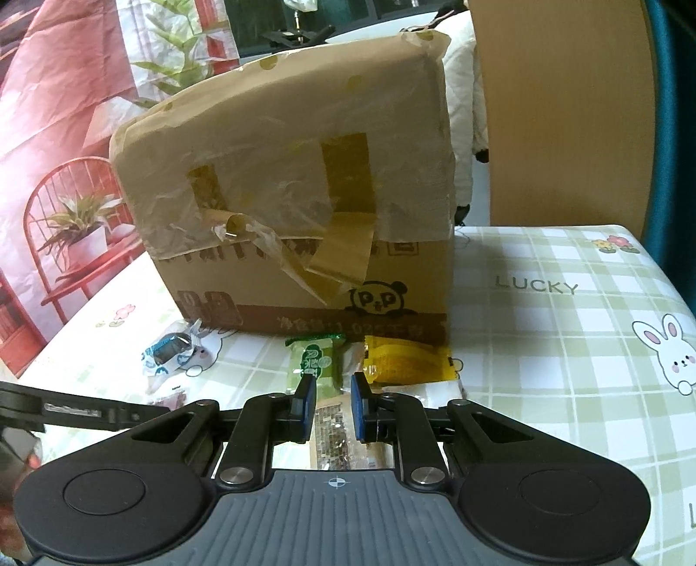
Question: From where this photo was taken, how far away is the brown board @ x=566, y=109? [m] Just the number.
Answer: 0.35

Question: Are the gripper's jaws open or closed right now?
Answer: The jaws are slightly open, with a narrow gap between the tips.

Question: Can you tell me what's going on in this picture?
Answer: A black gripper points toward a few small wrapped packets lying in front of a taped cardboard box on a table.

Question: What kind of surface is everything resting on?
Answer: Everything rests on a table with a pale green and white checked cloth.

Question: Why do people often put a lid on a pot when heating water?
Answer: A lid keeps heat in, so the water boils sooner.

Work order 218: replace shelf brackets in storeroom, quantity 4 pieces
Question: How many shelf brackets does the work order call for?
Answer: 4 pieces

